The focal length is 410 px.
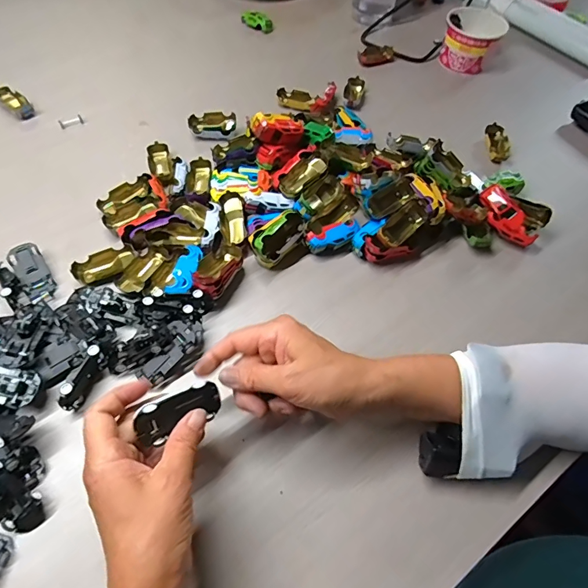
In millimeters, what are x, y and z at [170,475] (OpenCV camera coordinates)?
(-79, 116, 263)

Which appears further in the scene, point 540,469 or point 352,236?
point 352,236

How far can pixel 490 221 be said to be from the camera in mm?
491

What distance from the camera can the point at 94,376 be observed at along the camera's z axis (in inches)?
15.02

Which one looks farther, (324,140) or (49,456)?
(324,140)

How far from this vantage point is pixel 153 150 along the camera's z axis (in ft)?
1.784

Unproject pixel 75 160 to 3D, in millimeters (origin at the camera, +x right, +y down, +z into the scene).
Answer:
(-283, -172, 535)

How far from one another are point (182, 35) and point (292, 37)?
19.3cm

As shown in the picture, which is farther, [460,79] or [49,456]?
[460,79]

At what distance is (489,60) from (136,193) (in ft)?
2.012

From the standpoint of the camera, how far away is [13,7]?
743 millimetres

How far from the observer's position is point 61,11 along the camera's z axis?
2.435ft

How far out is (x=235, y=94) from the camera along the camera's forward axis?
0.623 m

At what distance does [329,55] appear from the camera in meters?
0.692

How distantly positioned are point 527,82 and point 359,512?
683 millimetres

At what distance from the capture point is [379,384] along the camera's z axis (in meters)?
0.308

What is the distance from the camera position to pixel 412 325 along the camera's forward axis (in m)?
0.471

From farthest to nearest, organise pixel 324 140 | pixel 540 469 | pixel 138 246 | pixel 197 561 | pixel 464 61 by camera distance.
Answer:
pixel 464 61 > pixel 324 140 > pixel 138 246 > pixel 540 469 > pixel 197 561

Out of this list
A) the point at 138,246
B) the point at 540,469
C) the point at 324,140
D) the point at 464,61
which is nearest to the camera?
the point at 540,469

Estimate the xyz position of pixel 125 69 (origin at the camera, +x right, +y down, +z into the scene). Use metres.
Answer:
(-0.267, -0.356, 0.655)

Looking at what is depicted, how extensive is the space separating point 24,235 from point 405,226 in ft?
1.435

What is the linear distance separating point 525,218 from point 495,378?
0.836 ft

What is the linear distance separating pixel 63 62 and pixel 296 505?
2.381ft
